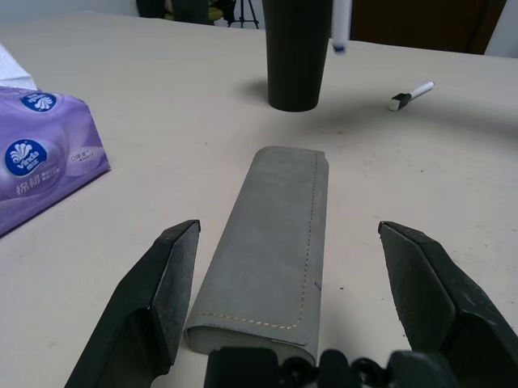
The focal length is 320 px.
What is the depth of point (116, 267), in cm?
18.8
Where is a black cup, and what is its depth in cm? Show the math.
Location: (297, 52)
Edges: (266, 56), (325, 56)
Apparent size = 325 - 266 = 59 px
Physical size: about 6.3 cm
Distance = focal length * physical size / apparent size = 320 * 6.3 / 59 = 34.2 cm
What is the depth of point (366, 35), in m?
2.091
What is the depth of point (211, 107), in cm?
37.4
